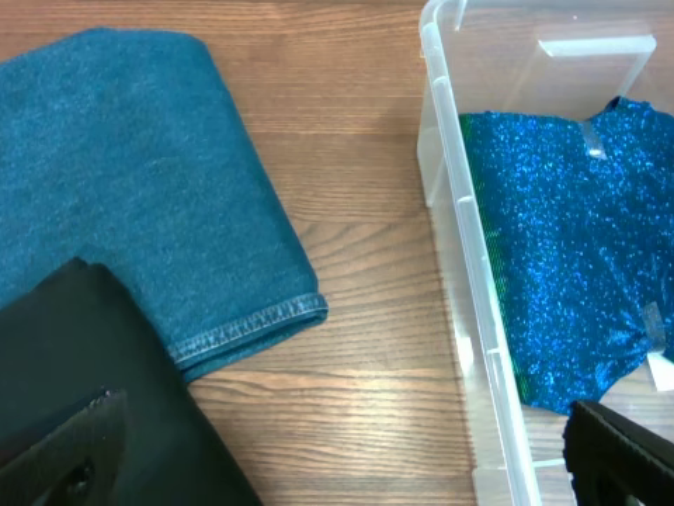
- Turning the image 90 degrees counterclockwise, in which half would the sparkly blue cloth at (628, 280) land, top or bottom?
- Top.
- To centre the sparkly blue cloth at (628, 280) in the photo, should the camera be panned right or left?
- Right.
